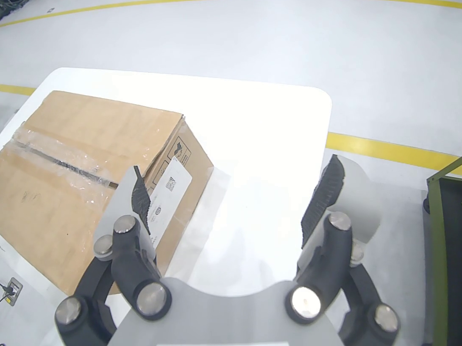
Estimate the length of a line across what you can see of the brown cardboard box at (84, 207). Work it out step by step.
Actual span ≈ 25.1 cm
Endpoints: (35, 267), (166, 111)
Span in pixels = sqrt((166 - 35)^2 + (267 - 111)^2) = 204 px
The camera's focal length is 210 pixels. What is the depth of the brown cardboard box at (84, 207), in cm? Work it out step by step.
Distance = focal length * actual span / span in pixels = 210 * 25.1 / 204 = 25.8 cm
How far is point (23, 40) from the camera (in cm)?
238.5
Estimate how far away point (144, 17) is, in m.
2.06
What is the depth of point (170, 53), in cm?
170.1
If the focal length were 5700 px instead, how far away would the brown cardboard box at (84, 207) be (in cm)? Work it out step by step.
Distance = focal length * actual span / span in pixels = 5700 * 25.1 / 204 = 701.3 cm
